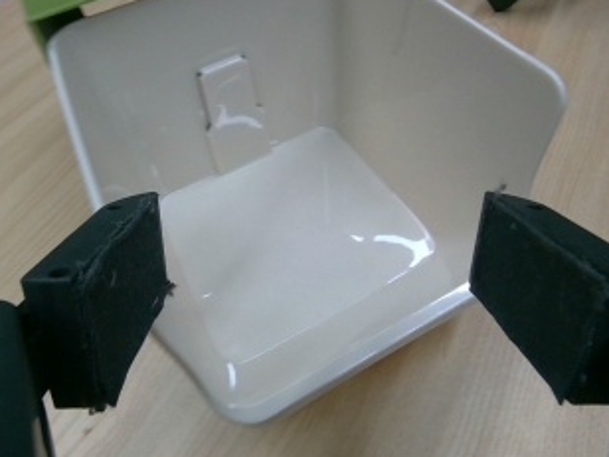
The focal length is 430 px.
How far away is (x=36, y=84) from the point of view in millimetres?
349

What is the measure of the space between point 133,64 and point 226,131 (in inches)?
2.49

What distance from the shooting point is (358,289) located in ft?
0.724

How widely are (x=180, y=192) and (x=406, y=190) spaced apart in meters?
0.136

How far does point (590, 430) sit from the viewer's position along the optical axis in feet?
0.583

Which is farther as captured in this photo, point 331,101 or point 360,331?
point 331,101

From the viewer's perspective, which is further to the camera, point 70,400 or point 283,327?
point 283,327

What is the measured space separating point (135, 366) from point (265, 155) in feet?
0.485

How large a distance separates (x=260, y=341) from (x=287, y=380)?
0.024 metres

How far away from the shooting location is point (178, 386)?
0.199 meters

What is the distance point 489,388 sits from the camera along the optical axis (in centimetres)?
18.9

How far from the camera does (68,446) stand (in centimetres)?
18.7

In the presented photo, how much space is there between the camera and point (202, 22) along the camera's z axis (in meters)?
0.218

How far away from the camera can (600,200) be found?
24.2 cm

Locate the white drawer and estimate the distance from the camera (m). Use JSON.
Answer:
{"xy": [307, 111], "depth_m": 0.280}

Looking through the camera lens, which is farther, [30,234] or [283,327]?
[30,234]

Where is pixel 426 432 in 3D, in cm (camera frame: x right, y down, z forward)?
(5.1, 8.6, 18.1)

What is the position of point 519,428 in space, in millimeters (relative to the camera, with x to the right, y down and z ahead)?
(89, 83, 180)
